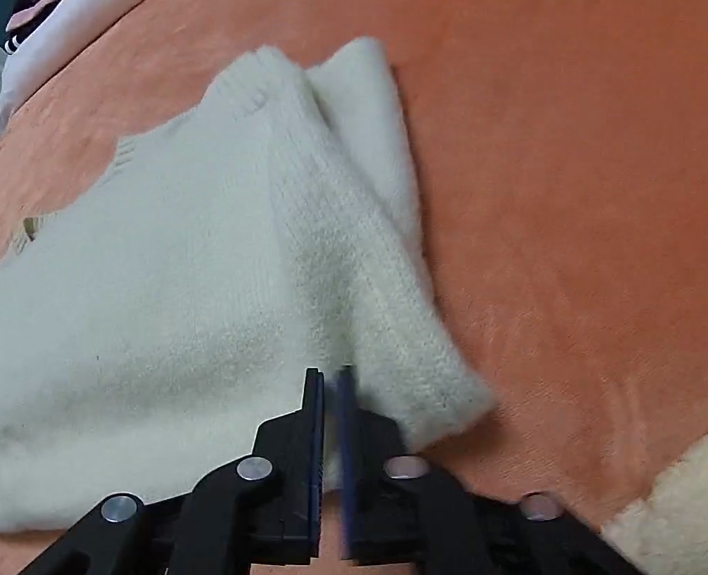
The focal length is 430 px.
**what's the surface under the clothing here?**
It's lying on a soft, orange, fuzzy fabric like a blanket.

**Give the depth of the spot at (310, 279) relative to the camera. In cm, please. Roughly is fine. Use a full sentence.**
The spot at (310, 279) appears at a camera distance of 13 centimeters.

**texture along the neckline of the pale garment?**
ribbed knit

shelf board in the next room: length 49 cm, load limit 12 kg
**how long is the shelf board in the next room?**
The shelf board is 49 cm long.

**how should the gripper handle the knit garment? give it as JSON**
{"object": "knit garment", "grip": "gentle pinch on a folded part", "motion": "lift slowly", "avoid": "snagging or stretching the knit"}

